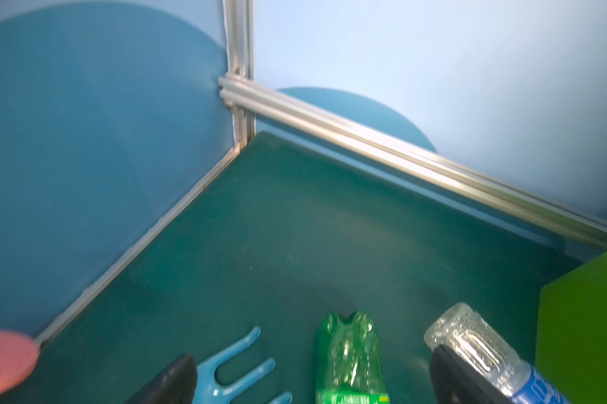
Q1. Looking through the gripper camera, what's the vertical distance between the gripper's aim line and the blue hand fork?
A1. down: 13.5 centimetres

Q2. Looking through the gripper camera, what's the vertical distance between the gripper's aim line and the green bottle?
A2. down: 12.1 centimetres

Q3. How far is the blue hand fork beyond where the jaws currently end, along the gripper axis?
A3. ~6.4 centimetres

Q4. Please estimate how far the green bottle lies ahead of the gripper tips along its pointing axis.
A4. ~6.9 centimetres

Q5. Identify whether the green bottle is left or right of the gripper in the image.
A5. right

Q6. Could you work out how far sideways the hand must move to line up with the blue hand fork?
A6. left: 8.6 centimetres

